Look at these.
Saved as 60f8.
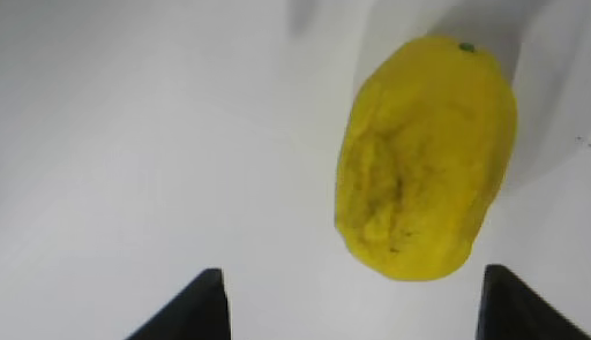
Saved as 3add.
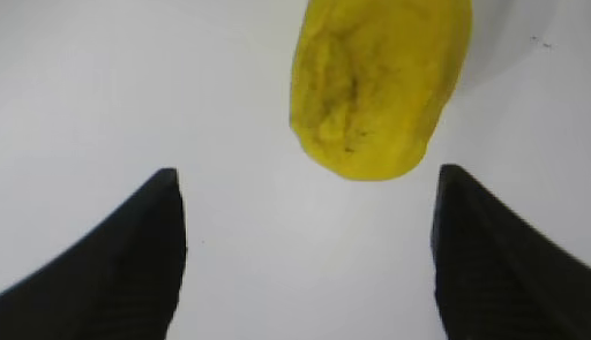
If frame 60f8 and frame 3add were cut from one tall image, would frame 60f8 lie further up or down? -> up
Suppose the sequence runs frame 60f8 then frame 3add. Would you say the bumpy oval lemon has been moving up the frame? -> yes
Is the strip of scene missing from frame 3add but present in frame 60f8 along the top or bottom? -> top
